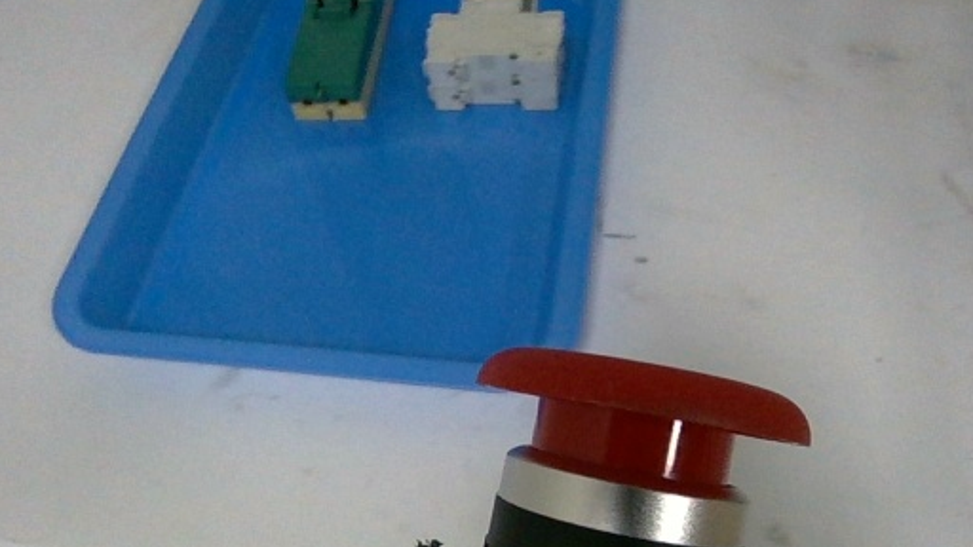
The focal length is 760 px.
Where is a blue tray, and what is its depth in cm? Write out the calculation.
Position in the image: (407, 244)
Endpoints: (139, 124), (599, 169)
Apparent span = √((599 − 139)² + (169 − 124)²) = 462 px
Actual span ≈ 27.5 cm
Distance from the camera = focal length × actual span ÷ apparent span = 760 × 27.5 ÷ 462 = 45.2 cm
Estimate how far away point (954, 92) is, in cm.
44.4
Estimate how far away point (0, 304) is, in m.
0.430
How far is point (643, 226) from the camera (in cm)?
41.3
